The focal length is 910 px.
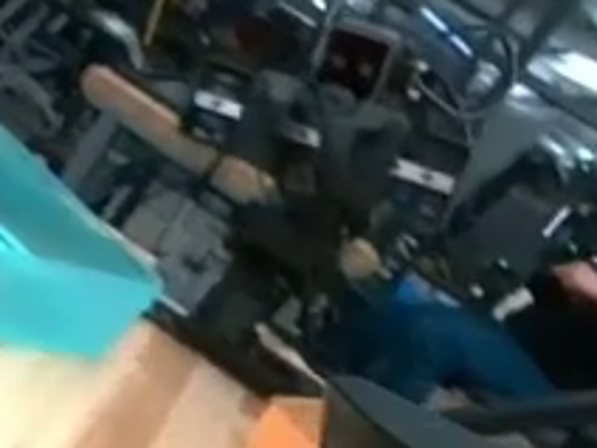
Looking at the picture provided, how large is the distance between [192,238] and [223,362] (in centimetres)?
199.8

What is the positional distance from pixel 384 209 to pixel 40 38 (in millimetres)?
4420

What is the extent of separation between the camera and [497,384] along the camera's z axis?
98.11 inches

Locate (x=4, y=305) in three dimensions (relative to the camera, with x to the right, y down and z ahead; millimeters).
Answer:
(-173, 48, 518)

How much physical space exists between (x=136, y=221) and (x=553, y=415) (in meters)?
2.11

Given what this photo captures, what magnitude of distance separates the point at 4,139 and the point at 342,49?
0.954 feet

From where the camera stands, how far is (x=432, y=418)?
97 millimetres

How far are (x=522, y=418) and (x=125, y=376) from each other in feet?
1.07

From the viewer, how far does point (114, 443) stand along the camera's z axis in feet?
1.70

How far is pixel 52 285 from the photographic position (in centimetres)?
53.5

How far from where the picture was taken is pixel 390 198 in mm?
597

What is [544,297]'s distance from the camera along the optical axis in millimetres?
2562

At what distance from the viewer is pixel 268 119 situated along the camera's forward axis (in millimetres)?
579

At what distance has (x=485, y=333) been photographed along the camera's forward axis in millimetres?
2477

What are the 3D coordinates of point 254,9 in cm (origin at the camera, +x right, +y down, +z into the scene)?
(-24.2, -108.0, 473.9)

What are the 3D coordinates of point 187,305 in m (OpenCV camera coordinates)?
(-0.095, 0.068, 0.766)

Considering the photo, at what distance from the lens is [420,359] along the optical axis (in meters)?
2.41
